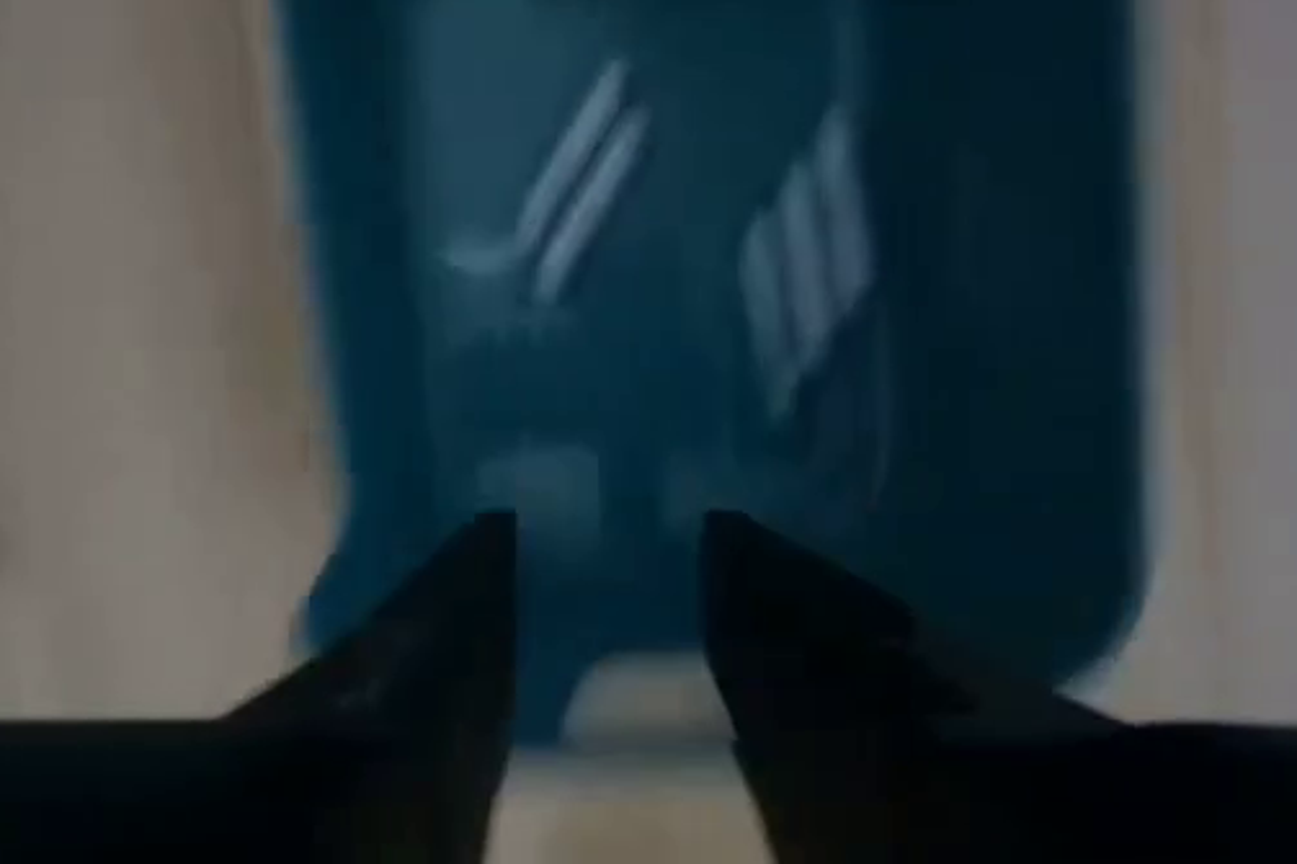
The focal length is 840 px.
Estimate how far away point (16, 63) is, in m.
0.226
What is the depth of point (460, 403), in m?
0.216
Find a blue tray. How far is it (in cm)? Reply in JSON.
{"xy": [718, 179], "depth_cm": 20.2}
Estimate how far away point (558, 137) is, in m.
0.206
